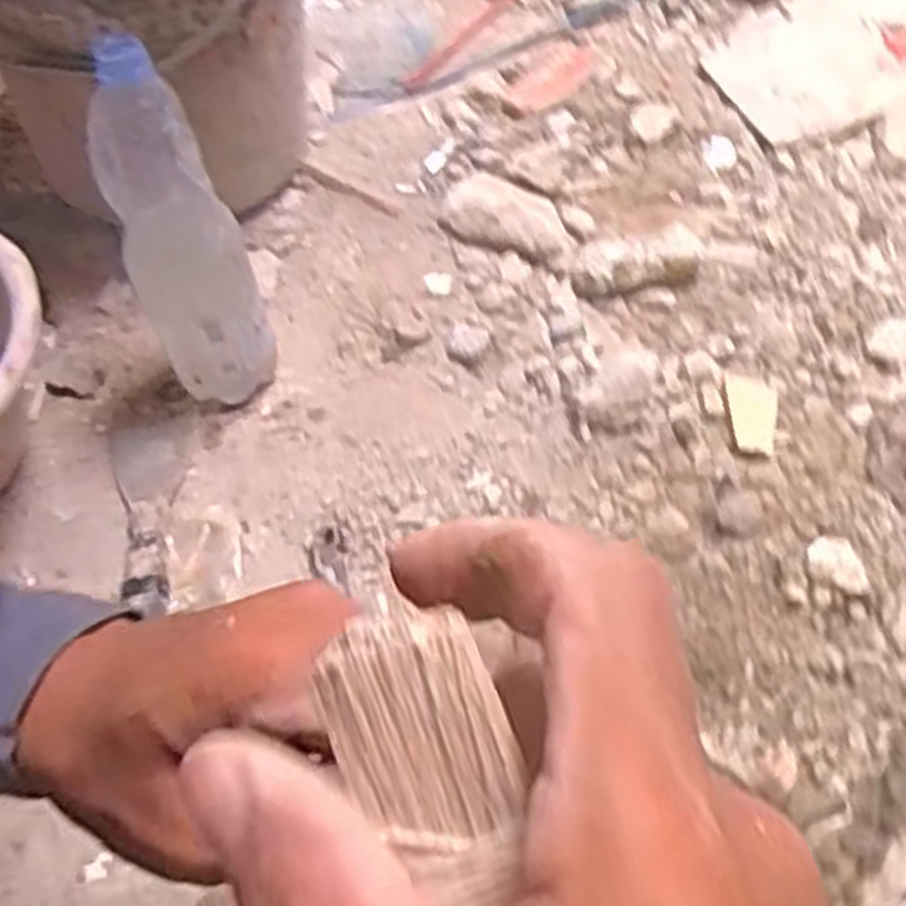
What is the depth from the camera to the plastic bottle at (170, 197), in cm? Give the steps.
Edge pixels: (97, 38), (244, 405)
Physical size across the line of sight ~ 28.4 cm
Apparent size = sqrt((244 - 97)**2 + (405 - 38)**2) = 395 px
Focal length ~ 1090 px
Distance from the camera = focal length * physical size / apparent size = 1090 * 28.4 / 395 = 78.4 cm
